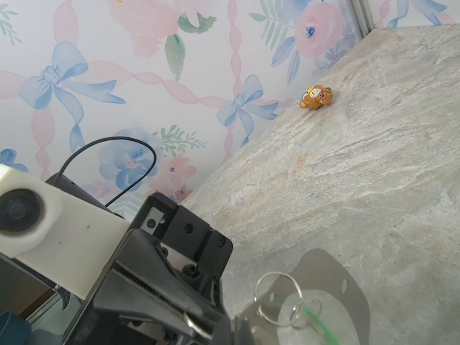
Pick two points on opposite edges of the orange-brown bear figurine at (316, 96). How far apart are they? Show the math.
Physical size ≈ 6.7 cm
Edges: (301, 101), (332, 92)
Apparent size = √((332 - 301)² + (101 - 92)²) = 32 px
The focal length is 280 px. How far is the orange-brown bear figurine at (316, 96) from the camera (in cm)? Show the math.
Distance from the camera = focal length · physical size / apparent size = 280 · 6.7 / 32 = 58.6 cm
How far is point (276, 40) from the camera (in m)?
0.714
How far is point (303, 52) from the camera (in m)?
0.752
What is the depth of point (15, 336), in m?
0.652
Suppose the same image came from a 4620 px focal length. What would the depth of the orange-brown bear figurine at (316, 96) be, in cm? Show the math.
Distance from the camera = focal length · physical size / apparent size = 4620 · 6.7 / 32 = 967.3 cm
